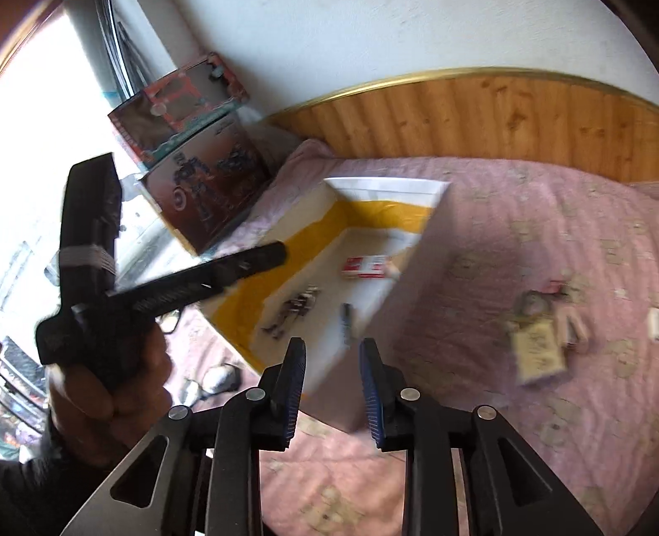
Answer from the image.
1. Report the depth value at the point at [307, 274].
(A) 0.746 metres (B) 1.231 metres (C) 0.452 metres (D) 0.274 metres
(C)
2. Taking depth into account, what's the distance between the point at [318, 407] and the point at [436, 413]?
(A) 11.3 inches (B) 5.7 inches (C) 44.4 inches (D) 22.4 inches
(B)
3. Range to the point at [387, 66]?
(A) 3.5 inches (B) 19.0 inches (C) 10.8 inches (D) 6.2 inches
(B)
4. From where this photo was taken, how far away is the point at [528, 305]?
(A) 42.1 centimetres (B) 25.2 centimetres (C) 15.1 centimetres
(B)
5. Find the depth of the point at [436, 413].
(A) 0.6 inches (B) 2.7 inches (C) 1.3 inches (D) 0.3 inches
(B)
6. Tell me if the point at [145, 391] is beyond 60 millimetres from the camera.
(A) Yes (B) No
(A)
